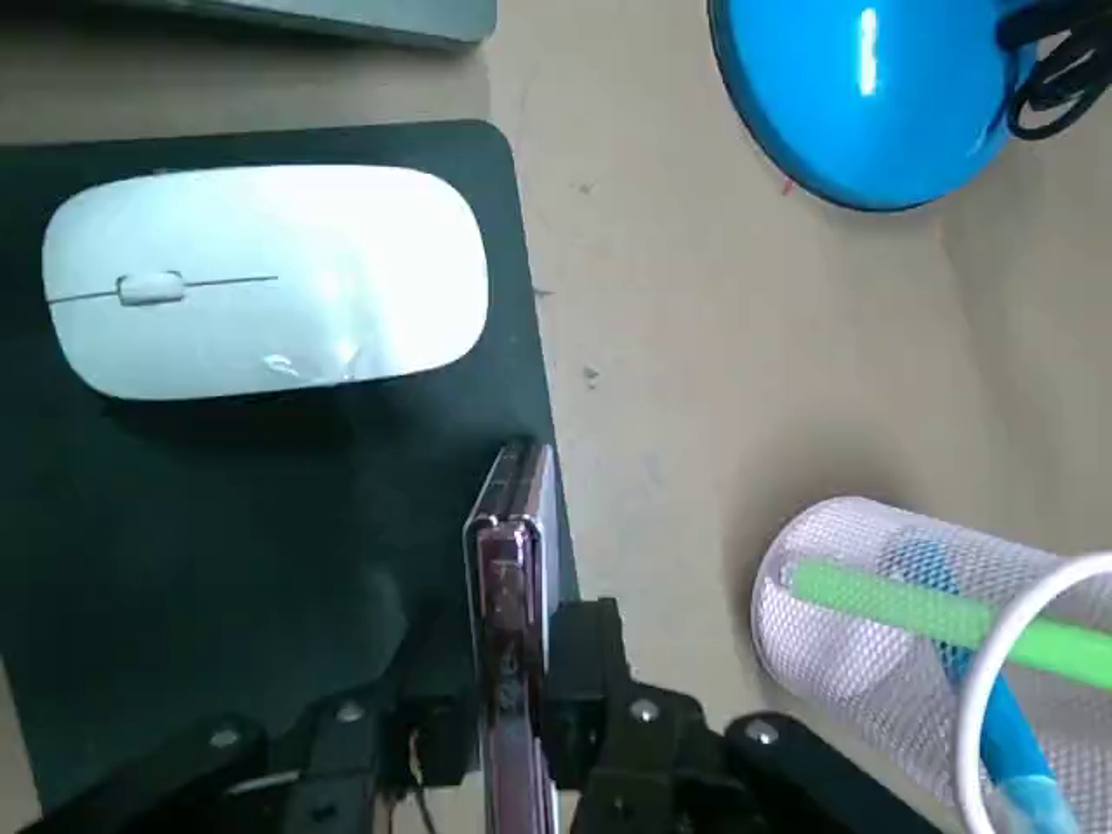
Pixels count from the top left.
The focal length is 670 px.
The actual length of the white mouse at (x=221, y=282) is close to 11.0 centimeters.
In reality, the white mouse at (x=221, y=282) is 5.6 centimeters wide.
